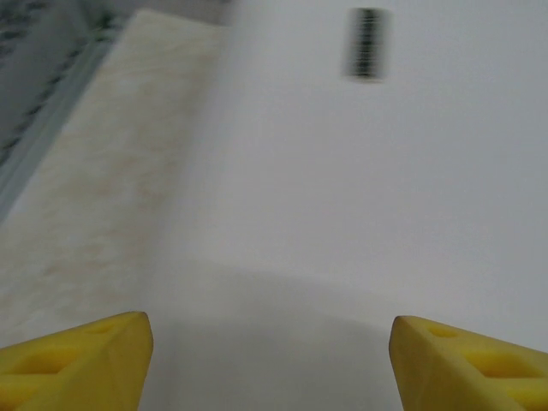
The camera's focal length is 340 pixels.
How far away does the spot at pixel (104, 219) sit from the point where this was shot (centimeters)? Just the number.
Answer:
36.7
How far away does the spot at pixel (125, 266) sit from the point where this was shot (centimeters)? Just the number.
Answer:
34.7
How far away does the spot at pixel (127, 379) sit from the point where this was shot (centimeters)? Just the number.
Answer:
7.9
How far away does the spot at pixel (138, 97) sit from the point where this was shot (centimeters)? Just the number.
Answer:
44.0
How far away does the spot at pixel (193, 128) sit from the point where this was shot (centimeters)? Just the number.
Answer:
42.4
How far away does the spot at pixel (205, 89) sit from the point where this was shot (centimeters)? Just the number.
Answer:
45.3
